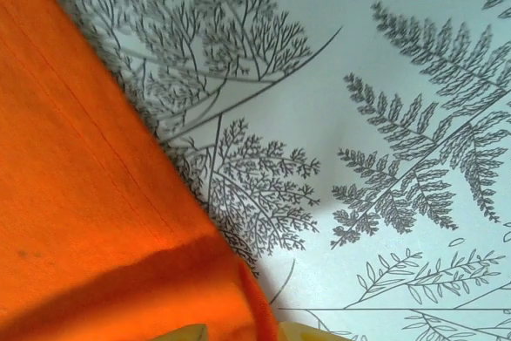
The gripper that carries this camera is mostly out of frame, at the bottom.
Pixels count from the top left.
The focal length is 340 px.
Only counting the approach direction, the orange t-shirt at (46, 193) is forward of the fingertip plane by 3.5cm.
Pointing the fingers straight at the orange t-shirt at (46, 193) calls for a shift of 6.5cm to the left and 2.9cm up.
